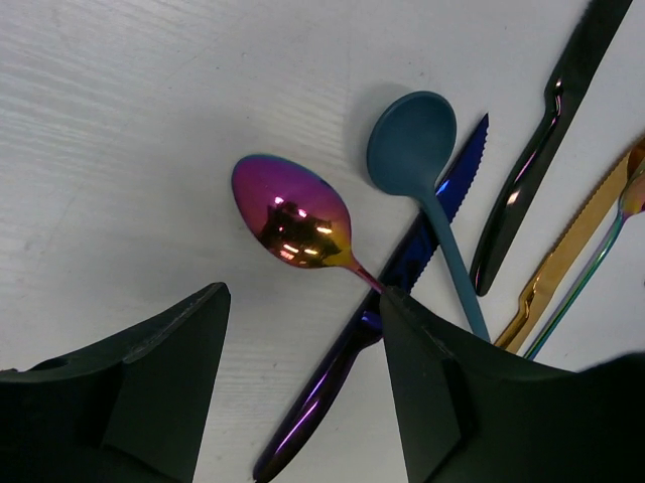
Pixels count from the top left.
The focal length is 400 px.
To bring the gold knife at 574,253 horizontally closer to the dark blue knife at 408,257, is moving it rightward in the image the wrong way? yes
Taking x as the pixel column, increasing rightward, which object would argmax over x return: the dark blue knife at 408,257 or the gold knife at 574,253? the gold knife
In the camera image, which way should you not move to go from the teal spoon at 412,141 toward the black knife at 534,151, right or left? left
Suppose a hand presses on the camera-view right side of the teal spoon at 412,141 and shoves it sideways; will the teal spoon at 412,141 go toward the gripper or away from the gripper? toward the gripper
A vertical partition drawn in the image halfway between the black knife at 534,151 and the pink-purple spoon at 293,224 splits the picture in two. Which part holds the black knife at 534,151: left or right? right
